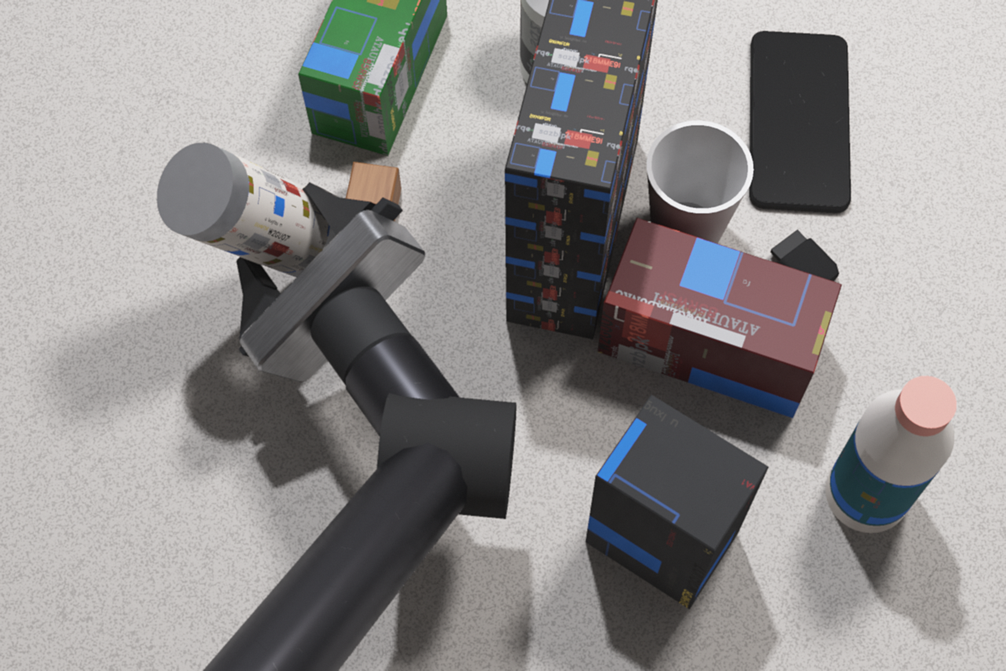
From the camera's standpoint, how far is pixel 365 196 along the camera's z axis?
1025mm

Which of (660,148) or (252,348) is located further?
(660,148)

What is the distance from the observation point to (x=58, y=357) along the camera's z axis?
101.4 cm

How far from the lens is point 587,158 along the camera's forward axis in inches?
33.07

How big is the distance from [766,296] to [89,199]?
46.4cm

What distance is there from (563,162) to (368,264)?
0.133 m

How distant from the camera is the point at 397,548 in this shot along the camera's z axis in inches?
30.74

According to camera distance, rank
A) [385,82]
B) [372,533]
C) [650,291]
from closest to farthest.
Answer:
[372,533] < [650,291] < [385,82]

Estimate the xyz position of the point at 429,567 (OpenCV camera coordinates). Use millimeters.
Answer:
(-45, 143, 955)

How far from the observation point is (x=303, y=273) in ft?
2.957

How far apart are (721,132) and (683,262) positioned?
0.301 ft

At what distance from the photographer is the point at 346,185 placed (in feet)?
3.492

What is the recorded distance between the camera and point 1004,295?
102.8cm

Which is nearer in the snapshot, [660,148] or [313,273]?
[313,273]

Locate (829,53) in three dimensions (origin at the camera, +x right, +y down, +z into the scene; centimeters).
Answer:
(23.1, -20.0, 109.6)

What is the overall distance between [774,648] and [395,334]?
298mm

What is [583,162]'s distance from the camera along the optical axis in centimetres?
83.9
